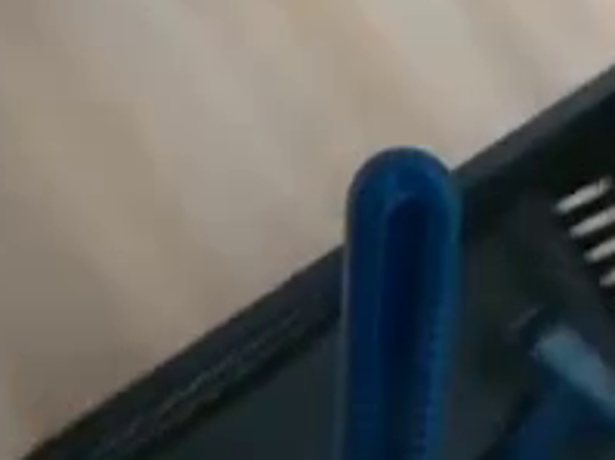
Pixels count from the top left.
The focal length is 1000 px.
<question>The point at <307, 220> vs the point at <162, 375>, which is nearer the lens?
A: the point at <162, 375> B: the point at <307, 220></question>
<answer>A</answer>
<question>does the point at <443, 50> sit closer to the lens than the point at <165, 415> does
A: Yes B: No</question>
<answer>B</answer>
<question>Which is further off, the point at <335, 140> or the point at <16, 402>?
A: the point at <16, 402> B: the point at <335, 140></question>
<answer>B</answer>
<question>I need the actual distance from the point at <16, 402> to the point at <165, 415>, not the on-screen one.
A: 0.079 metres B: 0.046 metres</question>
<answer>B</answer>
